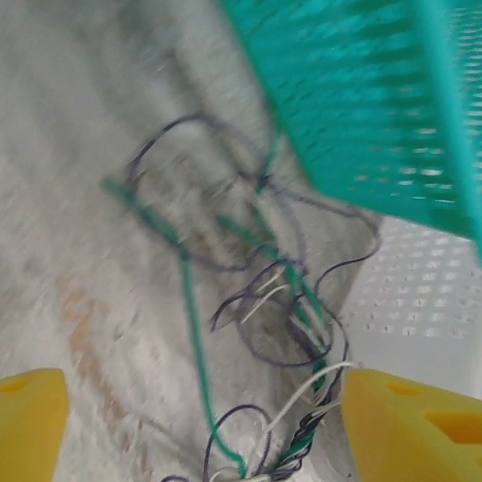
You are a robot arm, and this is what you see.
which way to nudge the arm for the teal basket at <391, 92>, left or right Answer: Right
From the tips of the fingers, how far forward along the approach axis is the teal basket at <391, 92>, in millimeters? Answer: 99 millimeters
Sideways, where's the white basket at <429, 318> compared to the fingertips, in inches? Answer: 5.1 inches to the right
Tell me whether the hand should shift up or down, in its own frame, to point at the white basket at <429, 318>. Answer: Down
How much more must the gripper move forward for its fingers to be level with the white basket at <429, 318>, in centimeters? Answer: 11.4 centimeters
